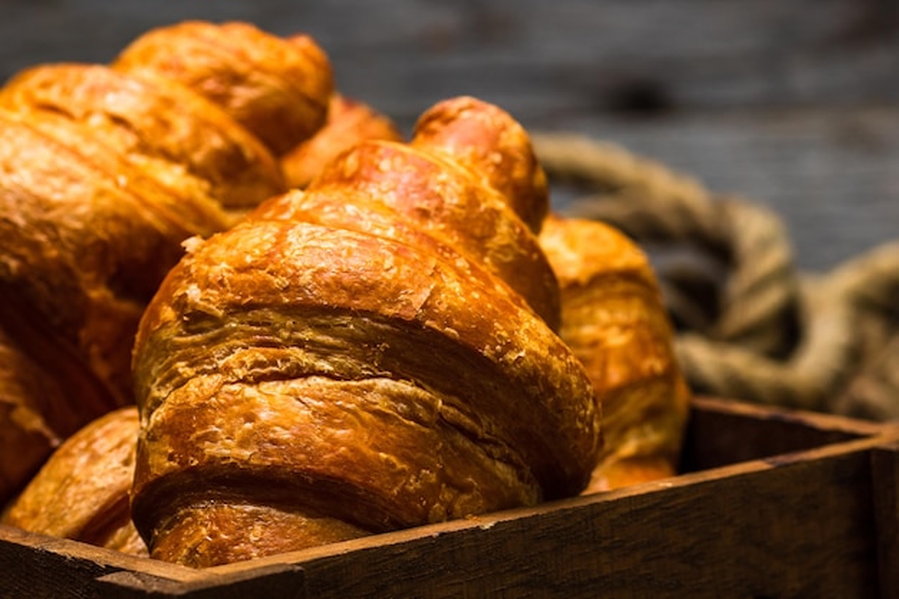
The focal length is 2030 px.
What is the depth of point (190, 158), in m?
0.43
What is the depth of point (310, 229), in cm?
36.1
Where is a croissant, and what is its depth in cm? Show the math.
Pixel: (361, 355)
Opposite edges: (137, 523), (546, 209)
Span in pixels = √((546 - 137)² + (523 - 209)²) = 516 px
Real span ≈ 9.0 cm
Distance = focal length · real span / span in pixels = 2030 · 9.0 / 516 = 35.4 cm
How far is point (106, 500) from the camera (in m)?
0.39
